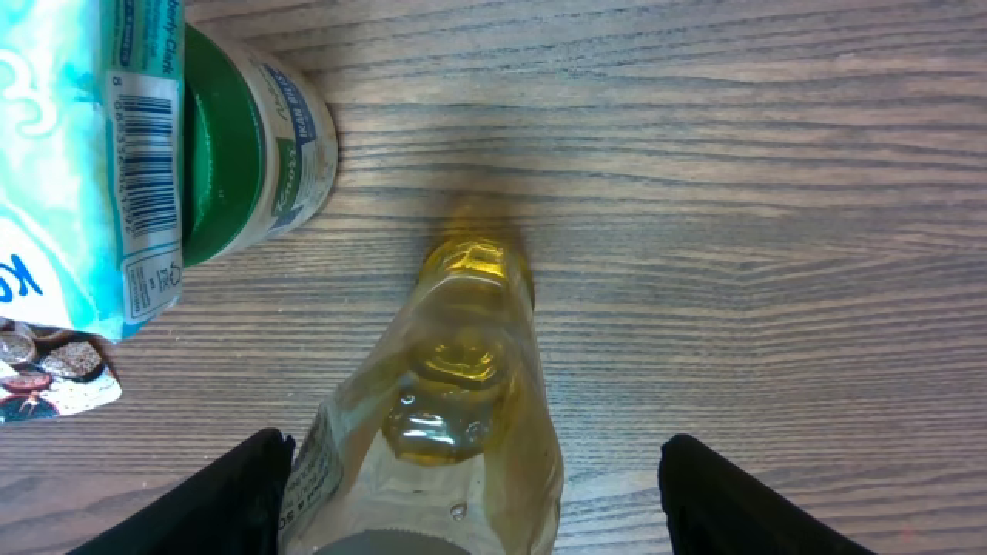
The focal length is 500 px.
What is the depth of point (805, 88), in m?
0.18
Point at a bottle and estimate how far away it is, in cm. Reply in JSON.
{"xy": [426, 472], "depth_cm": 7.2}
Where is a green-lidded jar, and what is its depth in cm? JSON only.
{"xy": [262, 147], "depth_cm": 12.7}
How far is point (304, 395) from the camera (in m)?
0.21
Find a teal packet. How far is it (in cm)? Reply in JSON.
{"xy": [90, 51], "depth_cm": 7.8}
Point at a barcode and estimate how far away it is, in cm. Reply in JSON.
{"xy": [145, 113], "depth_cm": 9.1}
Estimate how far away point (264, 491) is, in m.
0.07
